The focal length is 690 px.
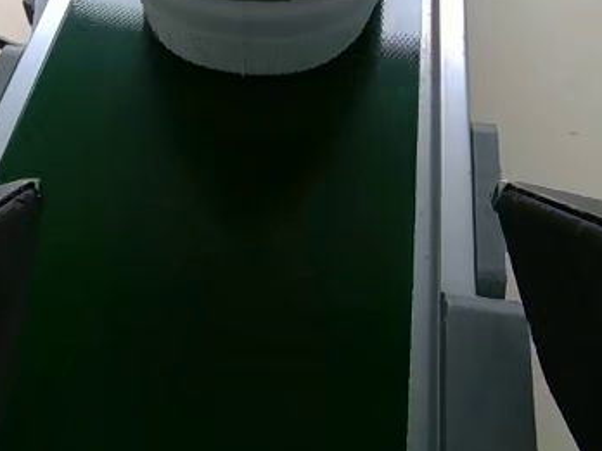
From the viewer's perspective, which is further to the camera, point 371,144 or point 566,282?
point 371,144

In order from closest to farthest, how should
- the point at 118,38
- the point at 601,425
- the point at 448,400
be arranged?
the point at 601,425 → the point at 448,400 → the point at 118,38

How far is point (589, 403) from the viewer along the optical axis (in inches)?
3.32

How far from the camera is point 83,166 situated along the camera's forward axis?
14.2 cm

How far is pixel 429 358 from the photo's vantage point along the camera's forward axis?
123 mm

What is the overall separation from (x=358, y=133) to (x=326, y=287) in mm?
36

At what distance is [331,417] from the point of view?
0.118 m

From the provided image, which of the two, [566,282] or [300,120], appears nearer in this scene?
[566,282]

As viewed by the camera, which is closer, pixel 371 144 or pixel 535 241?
pixel 535 241

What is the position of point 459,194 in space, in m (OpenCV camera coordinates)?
(0.030, -0.006, 0.138)

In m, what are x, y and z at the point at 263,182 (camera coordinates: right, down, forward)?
(-0.008, -0.009, 0.140)

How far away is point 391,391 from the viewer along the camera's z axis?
12.0 cm

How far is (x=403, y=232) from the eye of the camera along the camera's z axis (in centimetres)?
13.5

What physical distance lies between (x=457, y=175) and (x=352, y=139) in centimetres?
2.3

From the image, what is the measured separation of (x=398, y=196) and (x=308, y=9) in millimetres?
43

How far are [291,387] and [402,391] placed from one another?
0.061 feet

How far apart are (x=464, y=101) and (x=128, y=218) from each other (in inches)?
2.98

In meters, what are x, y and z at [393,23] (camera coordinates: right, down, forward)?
(0.022, -0.048, 0.162)

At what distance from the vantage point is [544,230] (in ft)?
0.312

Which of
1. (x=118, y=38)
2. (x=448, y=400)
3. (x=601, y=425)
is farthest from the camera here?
(x=118, y=38)

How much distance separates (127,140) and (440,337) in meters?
0.076

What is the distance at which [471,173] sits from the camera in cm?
14.1

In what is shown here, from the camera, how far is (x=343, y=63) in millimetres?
156
